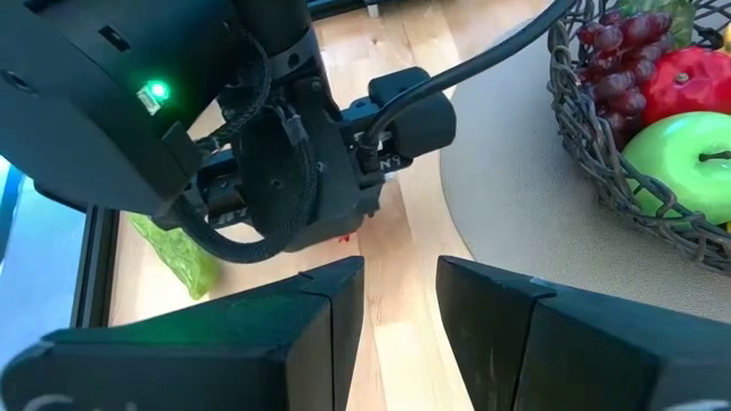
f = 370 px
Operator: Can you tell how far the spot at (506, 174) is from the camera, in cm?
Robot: Roughly 32.9 centimeters.
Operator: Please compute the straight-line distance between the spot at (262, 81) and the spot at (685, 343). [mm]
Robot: Roughly 161 millimeters.
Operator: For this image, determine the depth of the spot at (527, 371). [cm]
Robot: Roughly 6.4 centimeters.
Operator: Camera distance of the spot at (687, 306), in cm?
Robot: Roughly 26.2 centimeters.
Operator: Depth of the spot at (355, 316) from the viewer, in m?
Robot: Roughly 0.086 meters.
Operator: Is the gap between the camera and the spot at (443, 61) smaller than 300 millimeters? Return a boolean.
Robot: False
